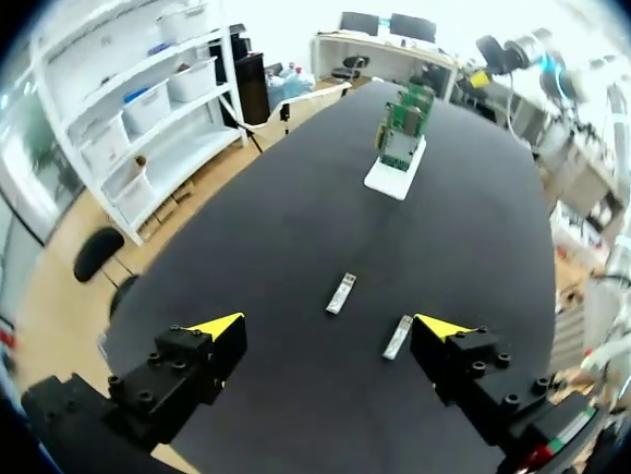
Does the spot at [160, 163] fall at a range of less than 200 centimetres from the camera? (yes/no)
yes
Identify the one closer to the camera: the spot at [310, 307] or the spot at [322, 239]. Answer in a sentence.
The spot at [310, 307] is closer to the camera.
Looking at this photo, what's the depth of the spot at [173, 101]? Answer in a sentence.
The spot at [173, 101] sits about 112.7 centimetres away.
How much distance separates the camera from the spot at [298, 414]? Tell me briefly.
Looks like 20.3 centimetres.
